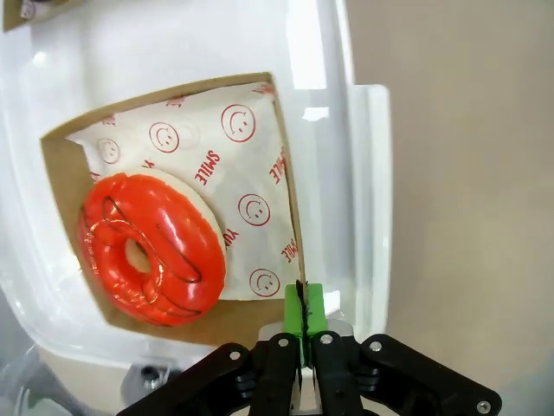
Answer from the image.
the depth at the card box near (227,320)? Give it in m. 0.184
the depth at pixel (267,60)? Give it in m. 0.145
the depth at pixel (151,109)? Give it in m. 0.155
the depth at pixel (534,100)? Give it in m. 0.150
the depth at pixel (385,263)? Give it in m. 0.165
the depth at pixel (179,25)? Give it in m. 0.139
